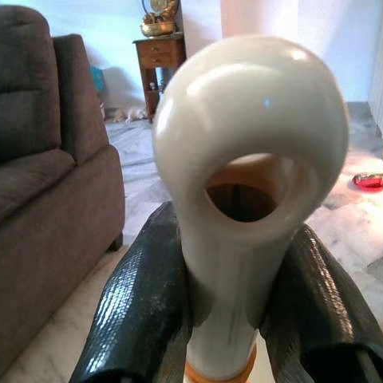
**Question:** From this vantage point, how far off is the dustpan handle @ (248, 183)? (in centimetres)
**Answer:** around 6.2 cm

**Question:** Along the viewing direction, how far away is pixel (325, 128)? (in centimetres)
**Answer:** around 6.0 cm

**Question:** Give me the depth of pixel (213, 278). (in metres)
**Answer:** around 0.065 m

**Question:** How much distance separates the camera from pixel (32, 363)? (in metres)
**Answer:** around 0.946 m

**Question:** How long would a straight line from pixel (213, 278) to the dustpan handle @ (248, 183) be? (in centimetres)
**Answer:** around 2.0 cm

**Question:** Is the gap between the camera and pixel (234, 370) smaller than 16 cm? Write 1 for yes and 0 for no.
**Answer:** 1

